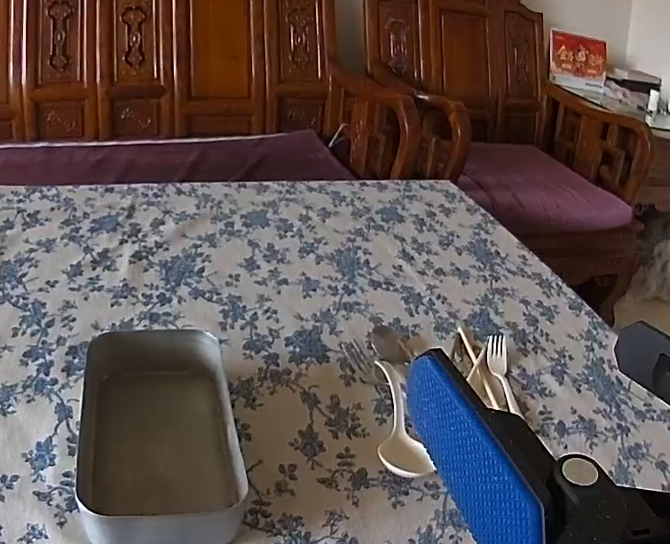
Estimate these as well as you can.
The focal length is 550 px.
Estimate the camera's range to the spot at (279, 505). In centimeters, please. 41.5 cm
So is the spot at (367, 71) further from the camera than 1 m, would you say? Yes
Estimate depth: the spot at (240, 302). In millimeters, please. 648 mm
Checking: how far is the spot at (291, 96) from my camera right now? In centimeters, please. 155.3 cm
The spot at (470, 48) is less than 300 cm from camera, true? Yes
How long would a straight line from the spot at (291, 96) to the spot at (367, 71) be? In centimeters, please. 26.1 cm
